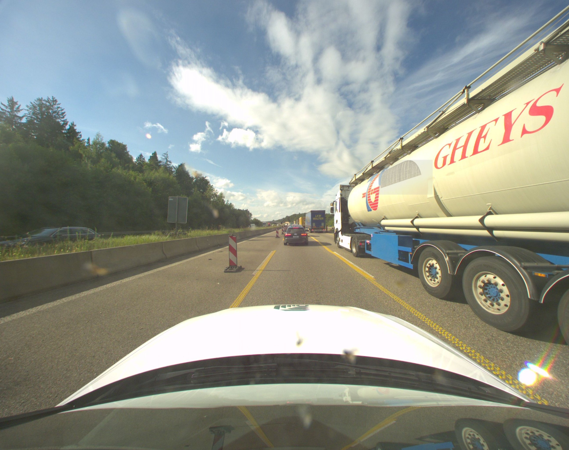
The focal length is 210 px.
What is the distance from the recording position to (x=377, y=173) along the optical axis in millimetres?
7561

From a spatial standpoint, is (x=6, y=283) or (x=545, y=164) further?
(x=6, y=283)

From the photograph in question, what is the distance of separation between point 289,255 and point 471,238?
7571 mm

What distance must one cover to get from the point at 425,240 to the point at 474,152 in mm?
2875

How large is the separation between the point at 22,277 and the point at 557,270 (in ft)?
31.5

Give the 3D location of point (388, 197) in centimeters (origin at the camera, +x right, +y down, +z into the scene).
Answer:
(297, -77, 636)

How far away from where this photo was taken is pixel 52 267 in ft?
18.0

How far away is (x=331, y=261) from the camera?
28.6 ft

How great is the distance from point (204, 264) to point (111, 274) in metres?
2.91

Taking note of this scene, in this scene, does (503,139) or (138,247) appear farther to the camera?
(138,247)

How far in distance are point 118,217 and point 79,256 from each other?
1329 inches

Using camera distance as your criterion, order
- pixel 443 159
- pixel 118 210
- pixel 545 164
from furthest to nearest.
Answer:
pixel 118 210, pixel 443 159, pixel 545 164

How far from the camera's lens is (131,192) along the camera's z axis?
35395mm

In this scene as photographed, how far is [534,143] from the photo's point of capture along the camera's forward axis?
8.11 ft

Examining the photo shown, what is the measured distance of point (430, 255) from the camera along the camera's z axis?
452 cm

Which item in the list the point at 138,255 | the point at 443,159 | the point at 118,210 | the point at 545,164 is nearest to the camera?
the point at 545,164

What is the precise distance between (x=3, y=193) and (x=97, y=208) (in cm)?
1038

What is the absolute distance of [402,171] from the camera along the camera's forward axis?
5.53m

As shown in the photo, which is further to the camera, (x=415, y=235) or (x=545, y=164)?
(x=415, y=235)

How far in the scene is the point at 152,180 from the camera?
144 feet

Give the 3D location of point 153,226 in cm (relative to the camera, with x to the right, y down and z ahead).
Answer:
(-2723, 51, 4310)

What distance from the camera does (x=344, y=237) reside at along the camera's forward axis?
12.1m

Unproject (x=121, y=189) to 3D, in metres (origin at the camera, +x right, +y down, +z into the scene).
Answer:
(-26.77, -5.47, 34.07)
